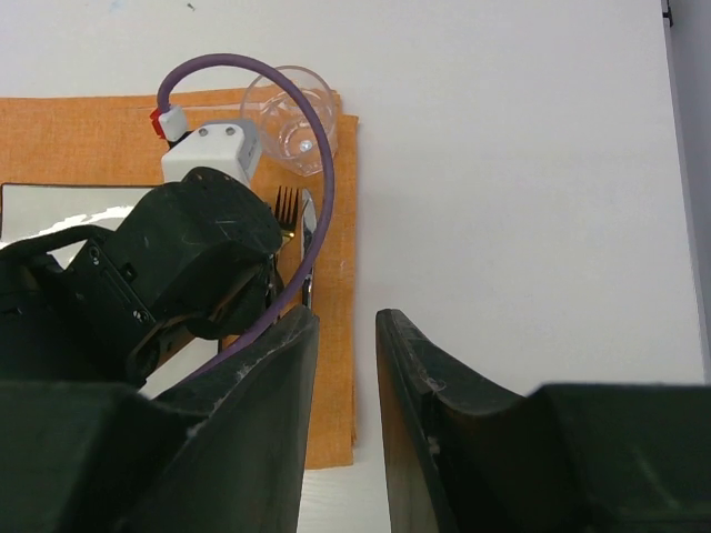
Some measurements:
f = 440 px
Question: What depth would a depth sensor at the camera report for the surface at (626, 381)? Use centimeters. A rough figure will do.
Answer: 45 centimetres

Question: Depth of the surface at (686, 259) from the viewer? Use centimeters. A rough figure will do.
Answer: 47 centimetres

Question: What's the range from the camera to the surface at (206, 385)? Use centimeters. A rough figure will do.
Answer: 8 centimetres

